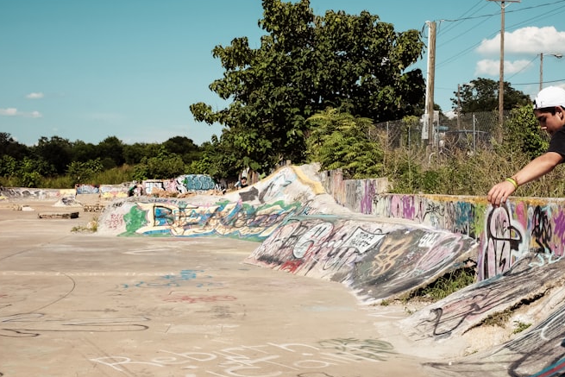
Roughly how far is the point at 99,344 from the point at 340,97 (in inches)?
965

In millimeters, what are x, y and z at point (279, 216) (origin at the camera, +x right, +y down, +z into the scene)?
(-76, 914, 21663)

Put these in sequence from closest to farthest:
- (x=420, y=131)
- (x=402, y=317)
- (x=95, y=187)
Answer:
(x=402, y=317) < (x=420, y=131) < (x=95, y=187)

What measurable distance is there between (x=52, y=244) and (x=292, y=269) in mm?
9048

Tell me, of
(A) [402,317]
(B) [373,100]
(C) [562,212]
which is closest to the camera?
(C) [562,212]

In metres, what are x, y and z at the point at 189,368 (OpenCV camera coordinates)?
(-0.84, 1.64, 5.98)

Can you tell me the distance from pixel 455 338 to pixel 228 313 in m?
3.27

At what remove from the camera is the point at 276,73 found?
29.3 metres

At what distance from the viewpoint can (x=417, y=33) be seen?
3173 cm

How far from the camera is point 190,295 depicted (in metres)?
10.2

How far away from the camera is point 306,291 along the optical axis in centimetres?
1054

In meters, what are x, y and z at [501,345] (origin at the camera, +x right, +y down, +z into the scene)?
(2.03, 1.46, 5.94)

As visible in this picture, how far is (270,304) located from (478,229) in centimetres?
325

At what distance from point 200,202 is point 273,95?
7.86 metres

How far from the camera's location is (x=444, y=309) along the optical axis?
23.6 ft

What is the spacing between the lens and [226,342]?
705cm

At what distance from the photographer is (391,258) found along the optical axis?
10.7 meters

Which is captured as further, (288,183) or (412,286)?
(288,183)

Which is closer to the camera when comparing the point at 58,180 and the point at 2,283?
the point at 2,283

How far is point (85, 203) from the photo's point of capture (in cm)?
5304

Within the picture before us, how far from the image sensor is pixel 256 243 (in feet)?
64.3

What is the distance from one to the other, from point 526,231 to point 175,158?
6608cm

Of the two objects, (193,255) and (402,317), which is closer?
(402,317)
